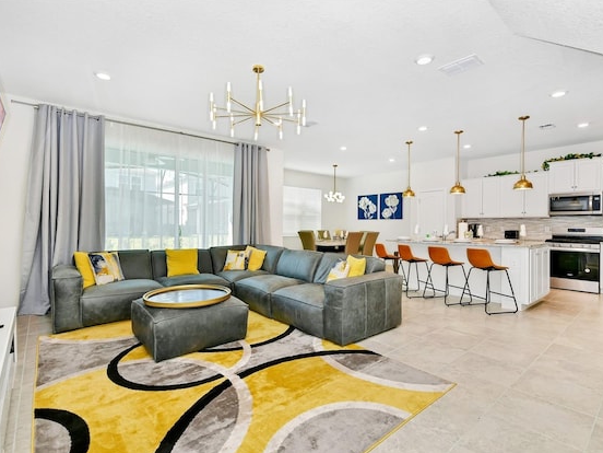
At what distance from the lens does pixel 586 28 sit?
1953mm

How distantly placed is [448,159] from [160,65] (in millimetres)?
6480

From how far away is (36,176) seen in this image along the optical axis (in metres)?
3.96

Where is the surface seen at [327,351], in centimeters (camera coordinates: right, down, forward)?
(23, 115, 295)

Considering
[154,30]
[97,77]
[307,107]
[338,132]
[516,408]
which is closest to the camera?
[516,408]

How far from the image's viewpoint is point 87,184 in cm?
428

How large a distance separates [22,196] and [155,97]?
211cm

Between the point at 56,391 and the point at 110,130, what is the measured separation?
3.62m

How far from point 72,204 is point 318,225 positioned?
6.67m

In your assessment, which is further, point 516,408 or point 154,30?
point 154,30

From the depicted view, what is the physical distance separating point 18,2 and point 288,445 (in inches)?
133

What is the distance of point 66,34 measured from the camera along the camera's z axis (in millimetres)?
2590

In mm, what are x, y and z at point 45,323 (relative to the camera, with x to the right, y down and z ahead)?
(-2946, 1111, 3629)

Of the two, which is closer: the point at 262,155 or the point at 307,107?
the point at 307,107

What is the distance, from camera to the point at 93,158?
4353 mm

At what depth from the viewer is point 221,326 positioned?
9.79ft

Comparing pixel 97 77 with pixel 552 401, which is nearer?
pixel 552 401

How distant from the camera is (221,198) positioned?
222 inches

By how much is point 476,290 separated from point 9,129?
6806 mm

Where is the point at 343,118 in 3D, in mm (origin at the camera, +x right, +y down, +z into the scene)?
(613, -1575, 4737)

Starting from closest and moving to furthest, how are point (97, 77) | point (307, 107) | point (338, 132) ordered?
point (97, 77)
point (307, 107)
point (338, 132)

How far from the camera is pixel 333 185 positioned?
10.2 metres

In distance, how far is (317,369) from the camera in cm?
260
